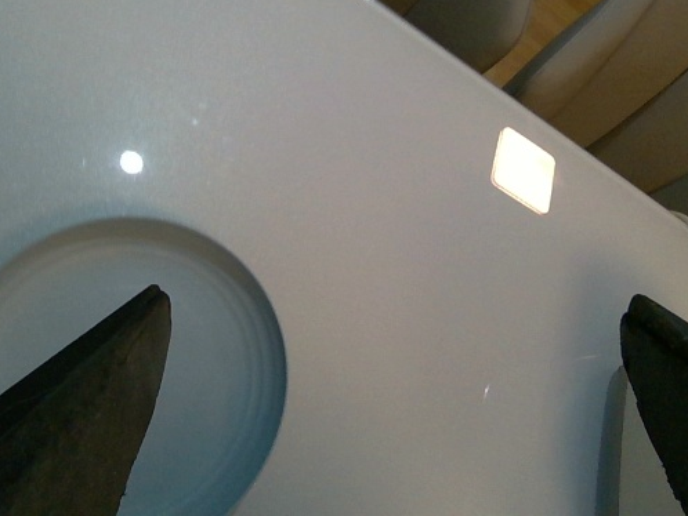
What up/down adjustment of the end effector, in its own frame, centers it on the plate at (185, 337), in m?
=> down: 0.196 meters
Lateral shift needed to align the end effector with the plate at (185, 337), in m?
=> left: 0.113 meters
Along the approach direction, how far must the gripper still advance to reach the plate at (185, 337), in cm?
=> 19.1 centimeters
